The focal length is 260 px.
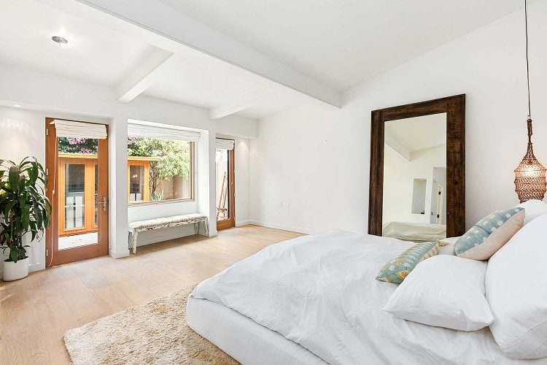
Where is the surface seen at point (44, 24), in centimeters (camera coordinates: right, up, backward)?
(-208, 143, -236)

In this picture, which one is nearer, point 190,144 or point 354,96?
point 354,96

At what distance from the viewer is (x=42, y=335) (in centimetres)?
212

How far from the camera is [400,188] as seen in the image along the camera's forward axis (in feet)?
13.0

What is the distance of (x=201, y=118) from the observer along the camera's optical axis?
5199 mm

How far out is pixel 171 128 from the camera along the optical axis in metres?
5.03

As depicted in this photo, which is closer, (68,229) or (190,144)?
(68,229)

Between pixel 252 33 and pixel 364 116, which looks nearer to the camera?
pixel 252 33

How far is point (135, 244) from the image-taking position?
4230 mm

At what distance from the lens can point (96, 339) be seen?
2.00 metres

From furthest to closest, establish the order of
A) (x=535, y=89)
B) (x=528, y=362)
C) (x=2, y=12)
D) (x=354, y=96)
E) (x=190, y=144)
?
(x=190, y=144) → (x=354, y=96) → (x=535, y=89) → (x=2, y=12) → (x=528, y=362)

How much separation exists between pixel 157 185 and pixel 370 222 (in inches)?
159

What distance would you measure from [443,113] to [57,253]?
5853 mm

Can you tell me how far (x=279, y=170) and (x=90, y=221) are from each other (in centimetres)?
371

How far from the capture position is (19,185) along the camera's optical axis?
9.86ft

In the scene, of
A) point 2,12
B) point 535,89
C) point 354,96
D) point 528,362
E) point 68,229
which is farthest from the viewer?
point 354,96

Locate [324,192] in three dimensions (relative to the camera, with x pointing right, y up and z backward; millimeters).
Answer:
(1022, -196, -5160)

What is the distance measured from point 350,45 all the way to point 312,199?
2967mm

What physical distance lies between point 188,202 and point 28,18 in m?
3.78

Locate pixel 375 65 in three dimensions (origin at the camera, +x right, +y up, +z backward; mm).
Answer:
(1560, 1782, -3951)

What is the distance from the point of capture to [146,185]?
5012mm

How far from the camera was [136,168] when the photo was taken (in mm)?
4875

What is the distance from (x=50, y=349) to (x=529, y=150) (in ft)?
16.1
